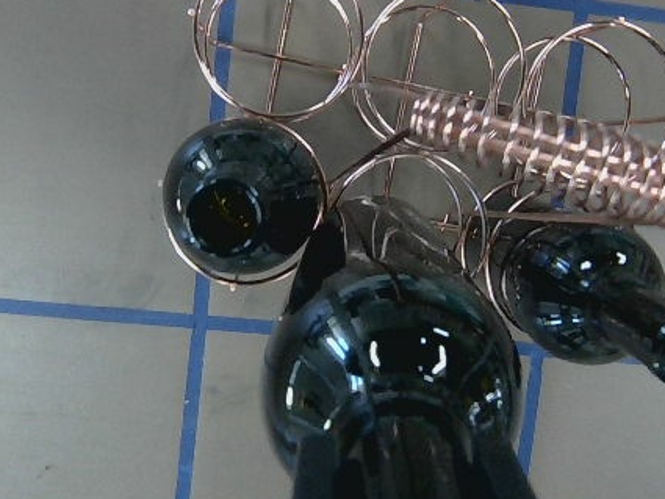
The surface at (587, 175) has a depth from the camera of 16.6 centimetres.
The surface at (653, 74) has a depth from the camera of 48.6 centimetres.
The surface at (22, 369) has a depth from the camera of 49.5 centimetres.
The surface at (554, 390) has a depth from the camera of 51.8 centimetres.
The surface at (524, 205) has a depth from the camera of 41.8 centimetres.
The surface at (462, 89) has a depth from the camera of 48.1 centimetres.
